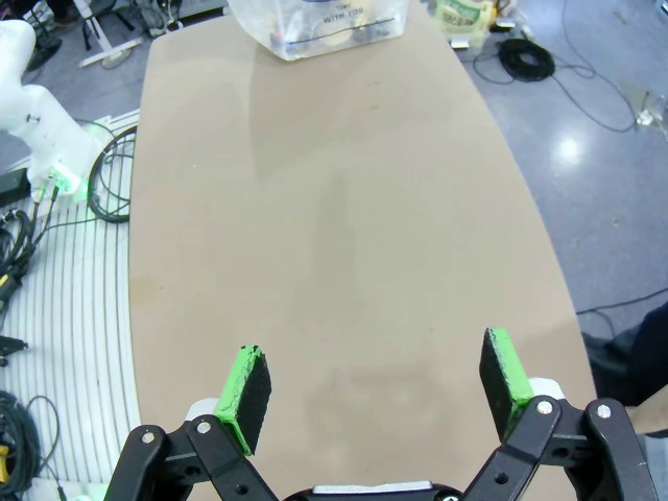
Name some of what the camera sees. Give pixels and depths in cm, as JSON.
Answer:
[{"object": "bag", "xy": [319, 26], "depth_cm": 56.7}]

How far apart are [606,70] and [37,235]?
2.97m

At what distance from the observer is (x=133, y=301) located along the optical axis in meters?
0.48

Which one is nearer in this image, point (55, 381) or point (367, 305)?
point (367, 305)

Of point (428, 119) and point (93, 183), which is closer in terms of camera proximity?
point (428, 119)

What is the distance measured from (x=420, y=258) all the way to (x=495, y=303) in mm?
116

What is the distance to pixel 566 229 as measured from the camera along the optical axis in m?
1.44

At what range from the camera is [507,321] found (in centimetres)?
44.8

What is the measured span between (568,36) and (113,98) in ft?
9.34

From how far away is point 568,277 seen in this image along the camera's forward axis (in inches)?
53.80

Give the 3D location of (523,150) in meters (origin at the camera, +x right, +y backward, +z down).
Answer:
(0.886, -1.573, -0.501)

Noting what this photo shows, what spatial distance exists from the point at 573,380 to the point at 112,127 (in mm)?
1028

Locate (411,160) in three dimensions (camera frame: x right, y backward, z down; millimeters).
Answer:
(113, -535, -143)

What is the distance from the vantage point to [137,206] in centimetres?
52.9

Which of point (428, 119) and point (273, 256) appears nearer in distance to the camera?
point (273, 256)

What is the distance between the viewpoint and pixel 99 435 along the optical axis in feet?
1.78

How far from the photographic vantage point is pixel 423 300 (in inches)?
18.25

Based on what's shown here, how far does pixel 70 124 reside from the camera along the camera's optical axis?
2.003 ft
